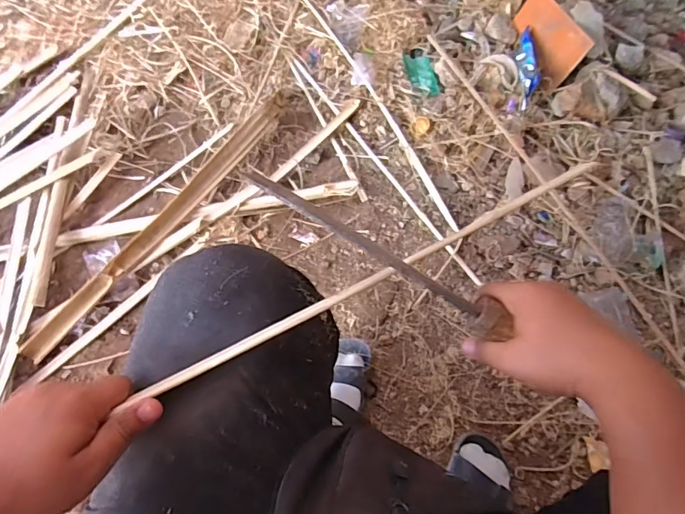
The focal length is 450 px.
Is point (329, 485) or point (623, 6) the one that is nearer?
point (329, 485)

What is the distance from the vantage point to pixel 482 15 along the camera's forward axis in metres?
1.043

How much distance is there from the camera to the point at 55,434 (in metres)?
0.297

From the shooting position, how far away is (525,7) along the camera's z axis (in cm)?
101.6

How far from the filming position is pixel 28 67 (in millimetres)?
1075

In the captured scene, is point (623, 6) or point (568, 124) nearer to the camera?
point (568, 124)

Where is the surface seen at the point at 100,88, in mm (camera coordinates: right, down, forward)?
(-536, -373, 1045)

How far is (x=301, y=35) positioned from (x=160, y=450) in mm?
982

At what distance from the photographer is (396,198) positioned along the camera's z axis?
36.82 inches

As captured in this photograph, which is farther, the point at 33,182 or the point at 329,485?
the point at 33,182

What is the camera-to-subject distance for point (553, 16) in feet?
3.117

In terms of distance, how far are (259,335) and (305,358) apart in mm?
61

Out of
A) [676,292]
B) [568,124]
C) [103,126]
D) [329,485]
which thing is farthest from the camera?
[103,126]

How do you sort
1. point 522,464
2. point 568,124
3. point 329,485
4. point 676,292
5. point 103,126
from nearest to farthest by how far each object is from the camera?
point 329,485, point 522,464, point 676,292, point 568,124, point 103,126

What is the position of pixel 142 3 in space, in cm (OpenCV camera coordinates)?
(-46.9, -59.8, 111.2)

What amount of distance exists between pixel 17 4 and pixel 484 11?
1159mm

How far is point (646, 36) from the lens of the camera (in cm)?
104.5

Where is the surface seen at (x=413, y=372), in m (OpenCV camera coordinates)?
(0.127, 0.204, 0.779)

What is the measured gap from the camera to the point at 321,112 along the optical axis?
3.317 ft

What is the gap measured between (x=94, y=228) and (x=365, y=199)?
554 mm

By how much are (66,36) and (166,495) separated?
45.29 inches

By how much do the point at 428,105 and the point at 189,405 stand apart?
821 millimetres

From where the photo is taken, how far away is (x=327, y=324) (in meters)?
0.426
